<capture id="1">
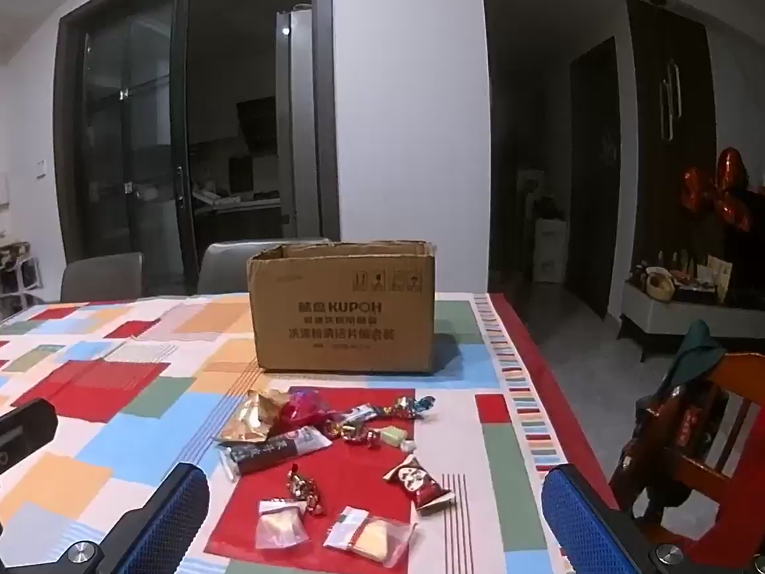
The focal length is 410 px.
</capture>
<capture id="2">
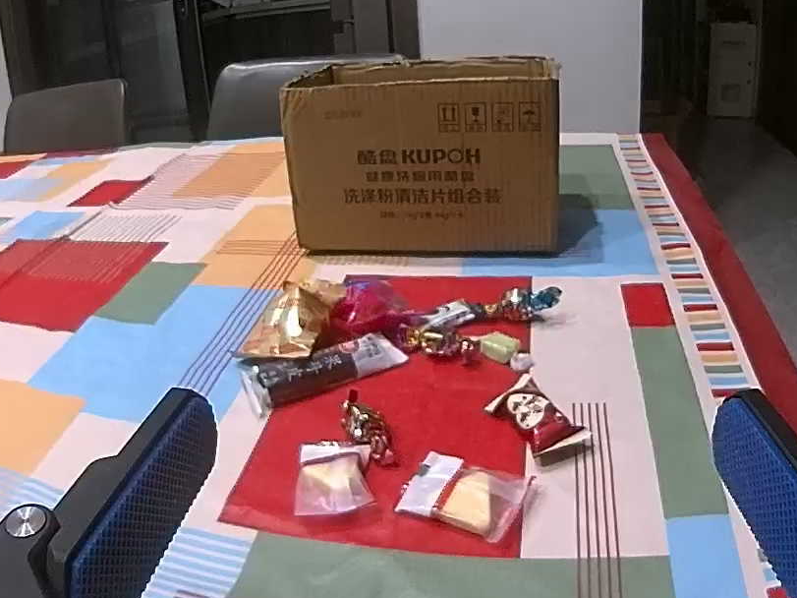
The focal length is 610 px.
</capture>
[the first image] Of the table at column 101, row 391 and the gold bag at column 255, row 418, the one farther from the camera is the table.
